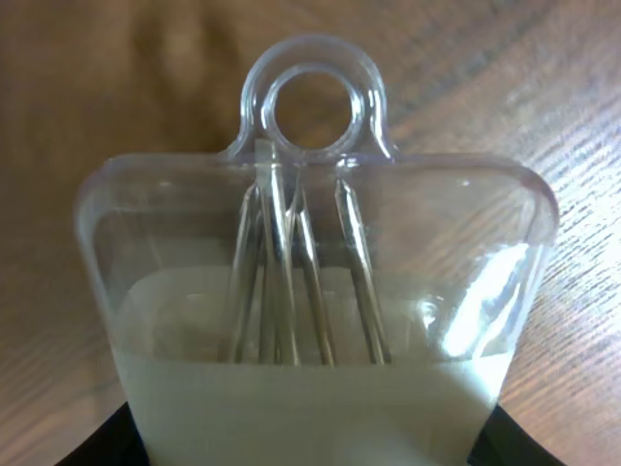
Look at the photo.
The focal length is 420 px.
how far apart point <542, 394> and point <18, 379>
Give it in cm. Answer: Around 15.3 cm.
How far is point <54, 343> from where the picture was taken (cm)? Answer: Around 11.8 cm.
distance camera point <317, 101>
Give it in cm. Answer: Around 7.8 cm.
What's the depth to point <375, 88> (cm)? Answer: Around 7.6 cm.
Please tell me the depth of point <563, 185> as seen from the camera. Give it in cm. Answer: Around 9.9 cm.
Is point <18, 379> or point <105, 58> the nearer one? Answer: Point <105, 58>.
